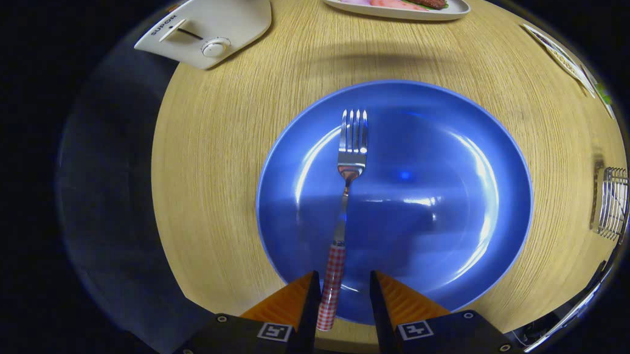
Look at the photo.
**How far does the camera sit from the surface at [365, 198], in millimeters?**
148 mm

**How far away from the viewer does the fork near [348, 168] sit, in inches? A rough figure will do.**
6 in

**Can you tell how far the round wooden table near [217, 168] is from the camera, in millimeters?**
211 mm

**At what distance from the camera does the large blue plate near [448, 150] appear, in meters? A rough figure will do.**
0.12 m

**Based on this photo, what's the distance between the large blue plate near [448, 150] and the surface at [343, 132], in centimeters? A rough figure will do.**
8 cm

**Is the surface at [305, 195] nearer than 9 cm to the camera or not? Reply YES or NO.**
NO

